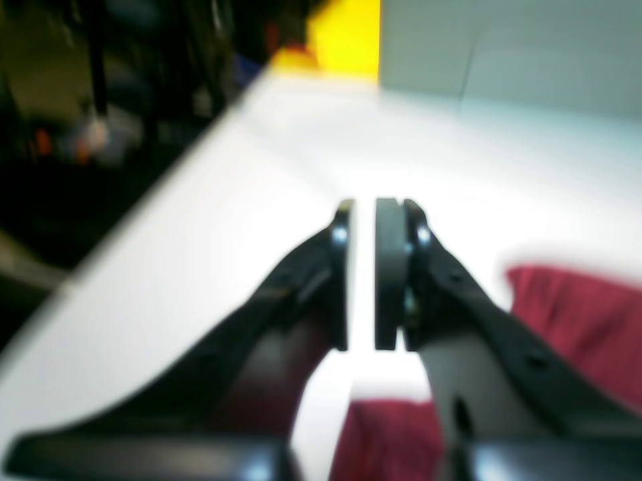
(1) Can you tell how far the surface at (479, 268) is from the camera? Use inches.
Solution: 11.2
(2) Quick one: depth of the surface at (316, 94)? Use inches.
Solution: 18.7
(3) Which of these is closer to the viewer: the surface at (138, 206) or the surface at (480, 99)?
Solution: surface at (480, 99)
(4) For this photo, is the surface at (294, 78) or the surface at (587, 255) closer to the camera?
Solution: surface at (587, 255)
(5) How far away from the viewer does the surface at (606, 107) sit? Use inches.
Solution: 14.2
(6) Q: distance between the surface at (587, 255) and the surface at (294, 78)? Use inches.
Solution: 16.3
